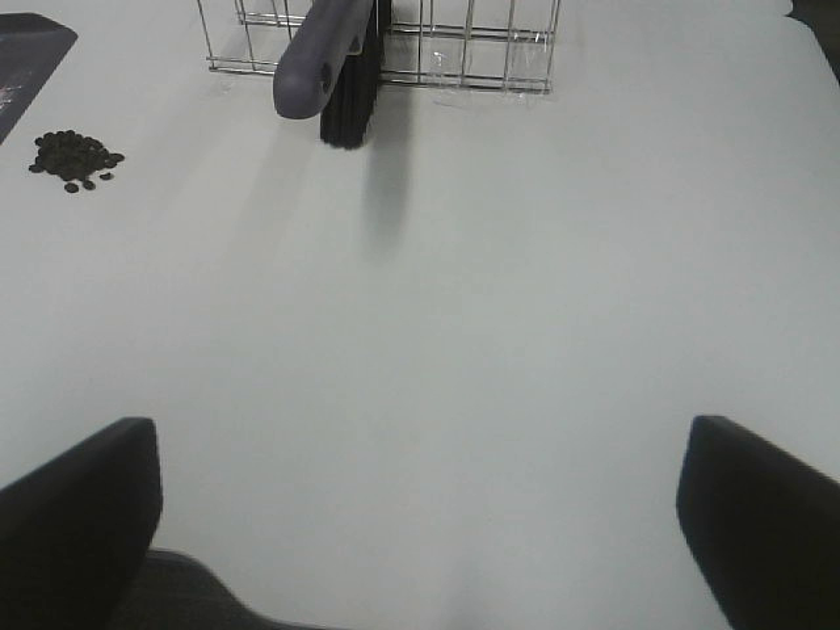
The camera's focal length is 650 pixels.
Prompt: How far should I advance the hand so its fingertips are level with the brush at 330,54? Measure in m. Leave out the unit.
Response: 0.291

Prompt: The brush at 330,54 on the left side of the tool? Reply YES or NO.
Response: YES.

